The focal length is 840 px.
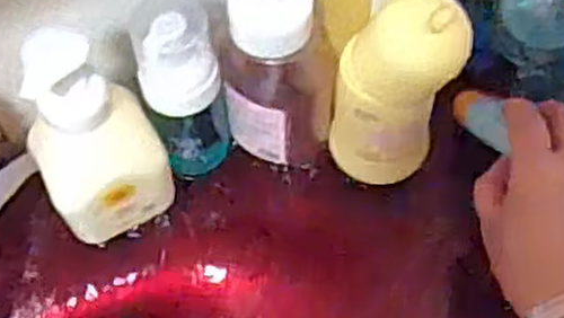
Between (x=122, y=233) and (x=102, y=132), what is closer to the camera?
(x=102, y=132)

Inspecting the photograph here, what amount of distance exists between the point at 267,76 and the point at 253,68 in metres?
0.010

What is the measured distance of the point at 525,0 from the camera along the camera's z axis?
0.531m

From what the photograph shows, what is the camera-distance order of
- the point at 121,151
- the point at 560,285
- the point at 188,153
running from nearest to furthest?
the point at 560,285 → the point at 121,151 → the point at 188,153

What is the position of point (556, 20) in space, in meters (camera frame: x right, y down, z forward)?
(0.169, -0.085, 0.518)

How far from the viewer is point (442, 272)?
0.558m

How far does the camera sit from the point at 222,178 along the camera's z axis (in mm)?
555

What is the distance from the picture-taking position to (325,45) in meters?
0.498

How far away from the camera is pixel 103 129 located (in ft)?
1.466

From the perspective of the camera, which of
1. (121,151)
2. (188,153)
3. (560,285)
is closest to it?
(560,285)

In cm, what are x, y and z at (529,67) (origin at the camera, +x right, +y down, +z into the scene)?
(15.5, -5.7, 52.7)

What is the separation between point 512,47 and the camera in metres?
0.536

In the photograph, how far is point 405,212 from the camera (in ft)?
1.847

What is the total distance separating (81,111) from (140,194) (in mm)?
83

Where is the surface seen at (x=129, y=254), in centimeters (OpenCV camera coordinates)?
(-9.9, 6.2, 54.8)

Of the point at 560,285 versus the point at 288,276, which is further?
the point at 288,276

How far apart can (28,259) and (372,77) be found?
254mm

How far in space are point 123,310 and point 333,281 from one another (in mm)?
140

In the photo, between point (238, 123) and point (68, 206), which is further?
point (238, 123)

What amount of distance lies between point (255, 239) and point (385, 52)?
191 millimetres

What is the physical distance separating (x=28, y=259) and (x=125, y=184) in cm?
10.3

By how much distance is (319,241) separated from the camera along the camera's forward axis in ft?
1.851

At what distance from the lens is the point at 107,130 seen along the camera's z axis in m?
0.450
